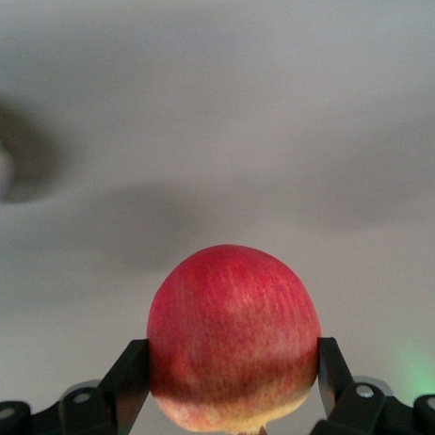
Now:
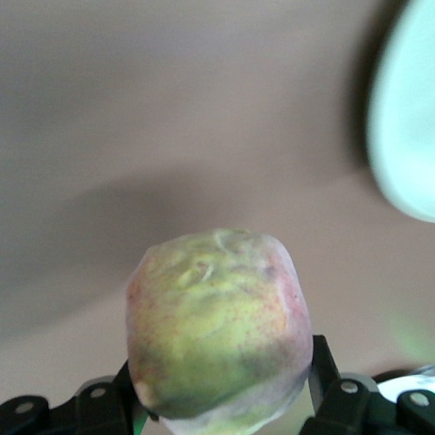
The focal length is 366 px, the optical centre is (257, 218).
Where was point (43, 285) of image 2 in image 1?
[315, 183]
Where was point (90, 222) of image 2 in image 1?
[395, 131]
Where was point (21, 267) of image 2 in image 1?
[313, 158]
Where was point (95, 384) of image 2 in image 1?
on the gripper
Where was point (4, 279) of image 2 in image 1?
[292, 165]
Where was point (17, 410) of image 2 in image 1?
on the gripper
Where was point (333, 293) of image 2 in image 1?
out of view
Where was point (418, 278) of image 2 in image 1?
out of view
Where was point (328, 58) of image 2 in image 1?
out of view
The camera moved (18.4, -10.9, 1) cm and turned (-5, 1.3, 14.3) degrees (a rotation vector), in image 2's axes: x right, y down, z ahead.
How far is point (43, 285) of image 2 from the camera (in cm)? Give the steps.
In image 1: (315, 183)
Lens distortion: small
Without the rotation = (315, 183) rotated by (5, -1.3, -14.3) degrees = (293, 138)
Shift in x = 293 - 43 = 250 px
Pixels from centre = 293 - 257 = 36 px
Depth = (focal length · move right - pixels from centre · move ahead) / shift = (366 · 18.4 - 36 · 1) / 250 = (6734.4 - 36) / 250 = 6698.4 / 250 = 26.8 cm
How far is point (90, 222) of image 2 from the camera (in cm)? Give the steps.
In image 1: (395, 131)
Lens distortion: small
Without the rotation = (395, 131) rotated by (5, -1.3, -14.3) degrees = (359, 66)
Shift in x = 359 - 90 = 269 px
Pixels from centre = 359 - 257 = 102 px
Depth = (focal length · move right - pixels from centre · move ahead) / shift = (366 · 18.4 - 102 · 1) / 269 = (6734.4 - 102) / 269 = 6632.4 / 269 = 24.7 cm
